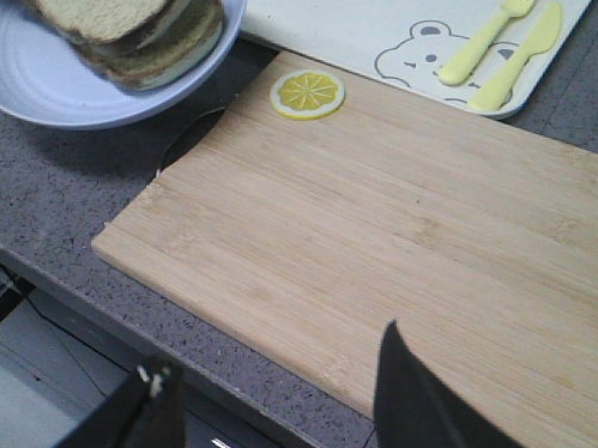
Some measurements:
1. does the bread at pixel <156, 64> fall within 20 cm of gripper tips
Nope.
